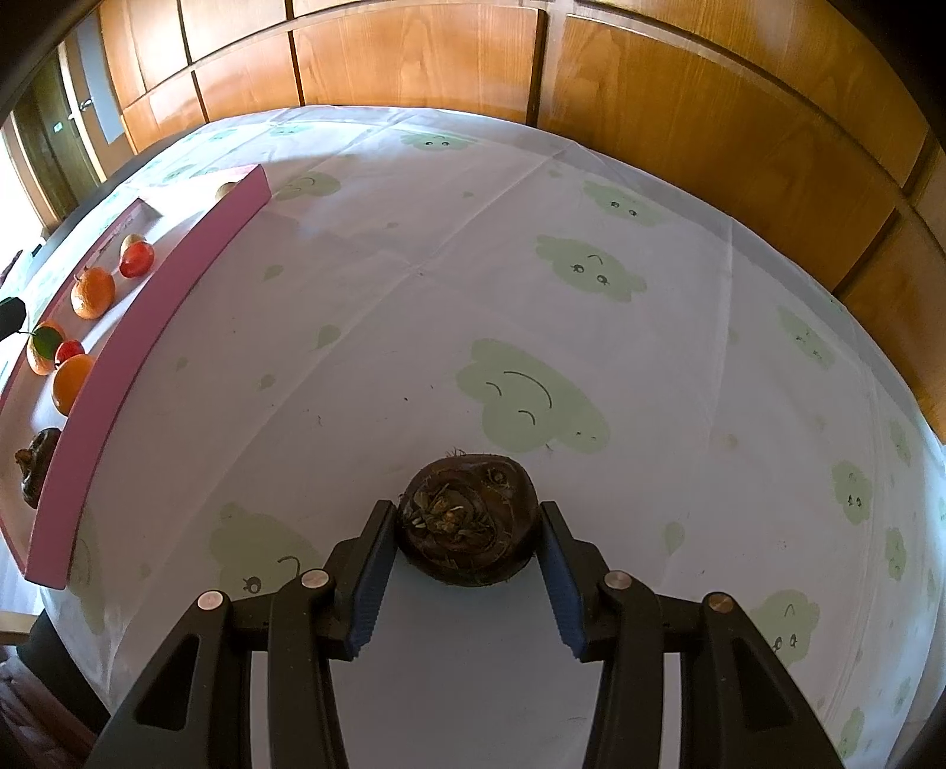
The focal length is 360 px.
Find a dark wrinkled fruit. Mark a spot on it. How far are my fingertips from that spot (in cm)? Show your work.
Where the fingertips would meet: pixel (468, 513), depth ≈ 12.9 cm
Dark wrinkled fruit: pixel (467, 516), depth ≈ 10.2 cm
Ahead = object depth - fingertip depth = 10.2 - 12.9 = -2.7 cm
Right of the fingertips ≈ 0.0 cm
Down from the fingertips ≈ -0.7 cm
Distance = √(ahead² + right² + down²) = √((-2.7)² + 0.0² + (-0.7)²) = 2.8 cm
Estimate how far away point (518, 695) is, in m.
0.097
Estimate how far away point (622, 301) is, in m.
0.176
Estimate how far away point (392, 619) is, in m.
0.107
